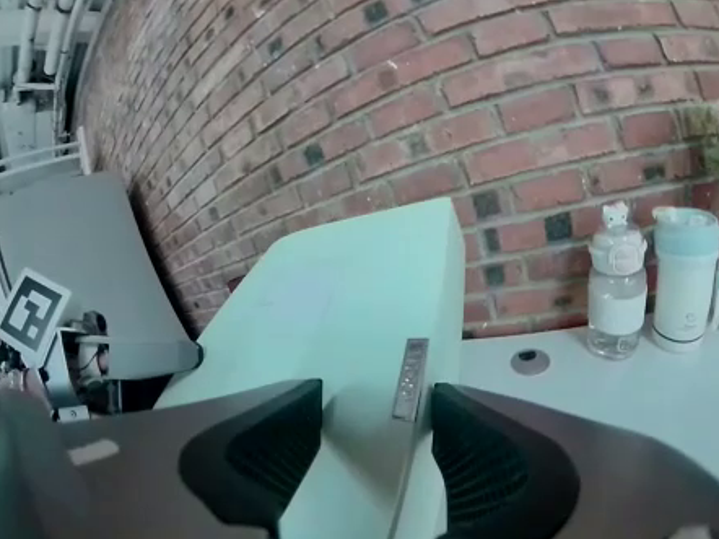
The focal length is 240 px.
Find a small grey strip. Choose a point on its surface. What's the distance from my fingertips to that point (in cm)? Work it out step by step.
Where the fingertips would meet: pixel (362, 376), depth ≈ 10.7 cm
Small grey strip: pixel (409, 380), depth ≈ 9.6 cm
Forward = object depth − fingertip depth = 9.6 − 10.7 = -1.1 cm
Right of the fingertips ≈ 2.0 cm
Down from the fingertips ≈ -0.3 cm
Distance = √(forward² + right² + down²) = √((-1.1)² + 2.0² + (-0.3)²) = 2.3 cm
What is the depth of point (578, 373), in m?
0.258
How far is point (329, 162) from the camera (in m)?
0.414
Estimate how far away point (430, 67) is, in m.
0.302
